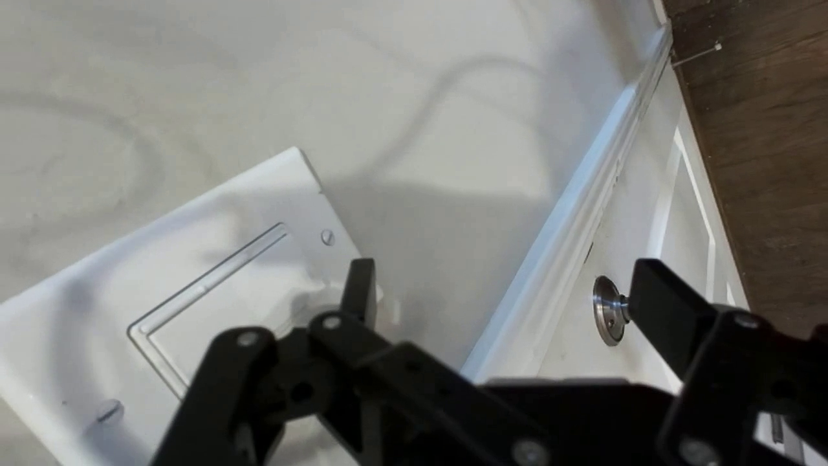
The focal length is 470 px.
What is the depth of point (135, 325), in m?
0.139
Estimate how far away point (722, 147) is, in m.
1.246
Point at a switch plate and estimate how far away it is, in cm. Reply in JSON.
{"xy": [193, 272], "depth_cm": 15.6}
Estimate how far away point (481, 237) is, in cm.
31.0
